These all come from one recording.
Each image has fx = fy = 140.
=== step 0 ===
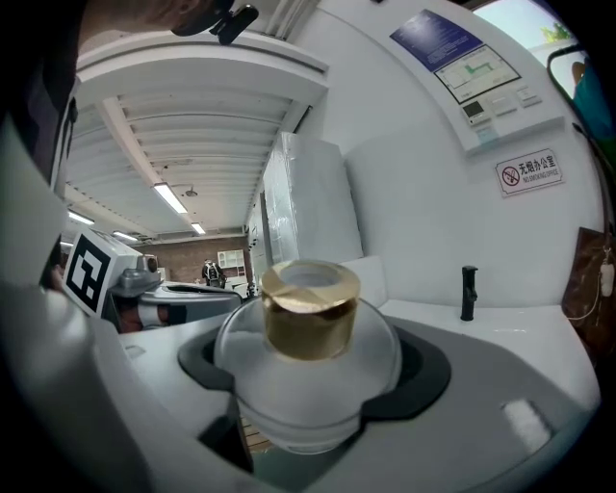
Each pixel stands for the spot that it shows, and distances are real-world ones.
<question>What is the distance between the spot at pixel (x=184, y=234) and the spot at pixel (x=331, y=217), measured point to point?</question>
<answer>19.1 ft</answer>
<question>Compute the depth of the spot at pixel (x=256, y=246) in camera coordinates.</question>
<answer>4.0 ft</answer>
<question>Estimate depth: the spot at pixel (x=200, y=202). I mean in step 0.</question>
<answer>9.2 ft</answer>
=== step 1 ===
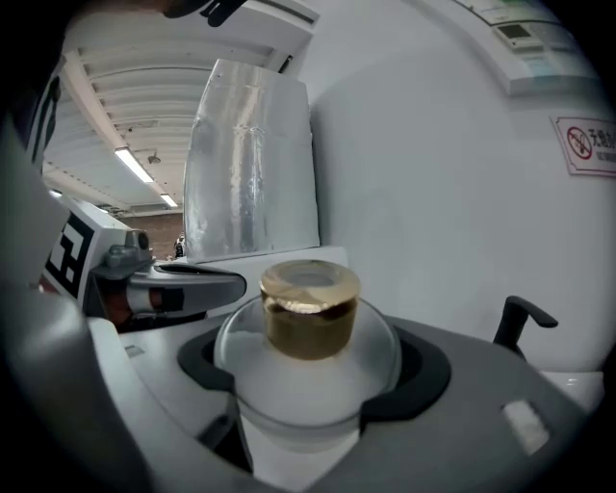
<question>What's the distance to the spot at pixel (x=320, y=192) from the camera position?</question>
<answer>1.6 ft</answer>
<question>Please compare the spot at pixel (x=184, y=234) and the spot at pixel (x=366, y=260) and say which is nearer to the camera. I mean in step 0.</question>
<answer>the spot at pixel (x=366, y=260)</answer>
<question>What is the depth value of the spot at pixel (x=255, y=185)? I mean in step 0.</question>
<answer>8.8 ft</answer>
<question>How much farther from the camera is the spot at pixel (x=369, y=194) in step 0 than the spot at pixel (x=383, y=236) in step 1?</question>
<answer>1.2 ft</answer>
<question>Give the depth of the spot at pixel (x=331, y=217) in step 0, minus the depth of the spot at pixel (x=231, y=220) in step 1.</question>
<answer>1.1 ft</answer>
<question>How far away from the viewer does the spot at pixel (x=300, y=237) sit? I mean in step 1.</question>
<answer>1.3 ft</answer>
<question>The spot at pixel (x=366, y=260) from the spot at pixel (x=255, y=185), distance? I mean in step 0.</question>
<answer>9.0 ft</answer>
